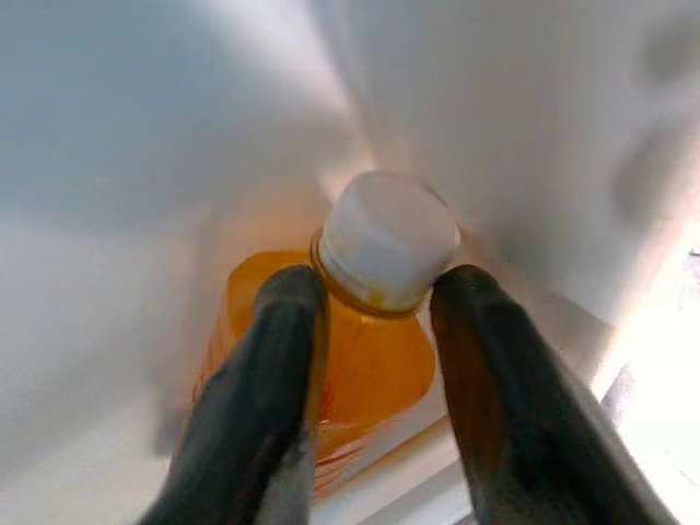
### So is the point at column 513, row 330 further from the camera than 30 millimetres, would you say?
yes

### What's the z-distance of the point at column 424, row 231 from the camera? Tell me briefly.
88 millimetres.

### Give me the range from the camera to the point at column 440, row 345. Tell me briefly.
Depth: 88 millimetres.

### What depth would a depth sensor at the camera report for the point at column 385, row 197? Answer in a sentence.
That's 89 millimetres.

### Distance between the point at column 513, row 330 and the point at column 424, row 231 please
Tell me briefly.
Estimated: 27 millimetres.

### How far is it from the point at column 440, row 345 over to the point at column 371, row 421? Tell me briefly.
Looks like 26 millimetres.

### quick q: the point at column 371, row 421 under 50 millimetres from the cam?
no

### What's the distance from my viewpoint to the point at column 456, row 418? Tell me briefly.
82 millimetres.

